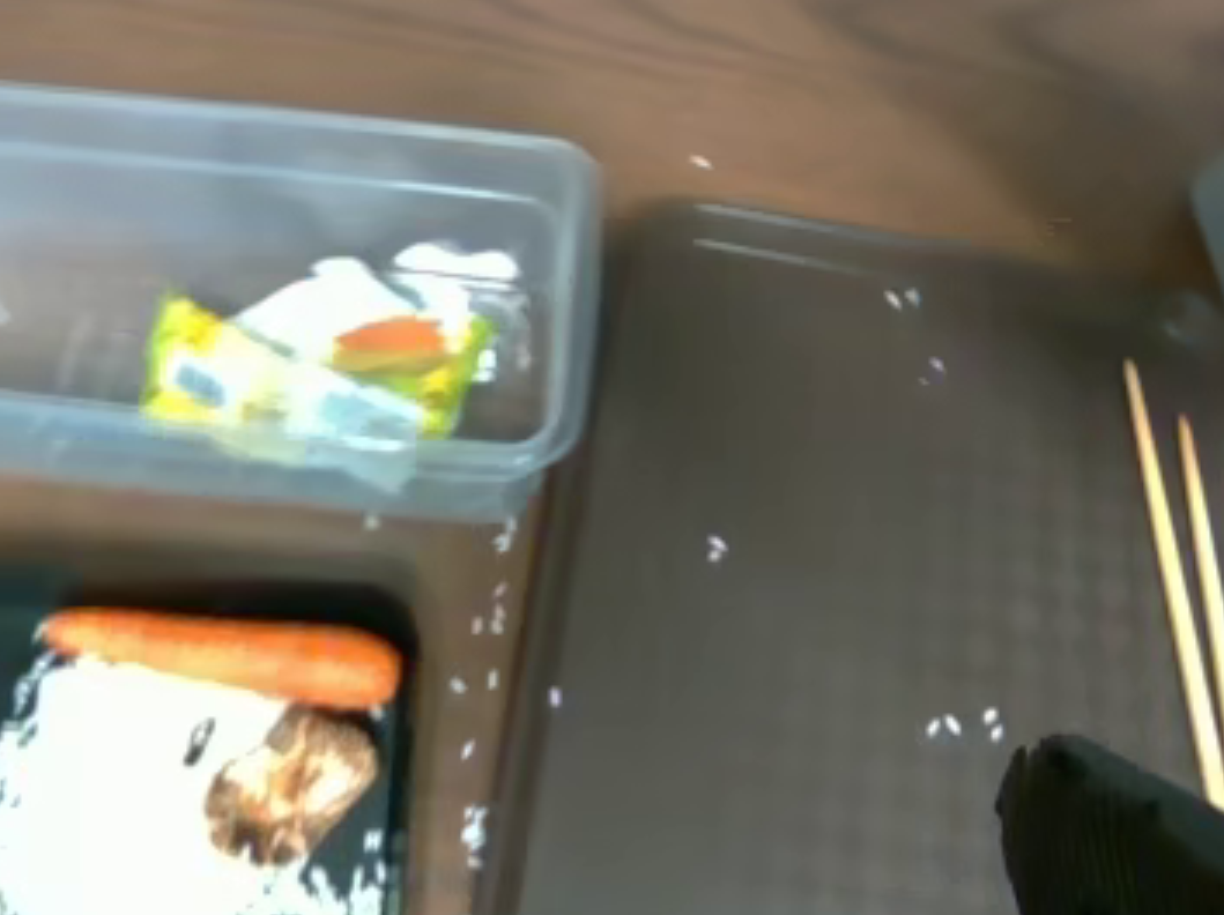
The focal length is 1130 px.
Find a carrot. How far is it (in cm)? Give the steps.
Pixel: (320, 663)
Endpoints: (47, 626), (400, 677)
Span in the image = sqrt((400 - 47)^2 + (677 - 626)^2) = 357 px
True span: about 13.7 cm
Distance from the camera = focal length * true span / span in the image = 1130 * 13.7 / 357 = 43.4 cm
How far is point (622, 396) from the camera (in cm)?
48.4
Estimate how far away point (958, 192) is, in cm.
53.6
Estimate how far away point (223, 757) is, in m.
0.411
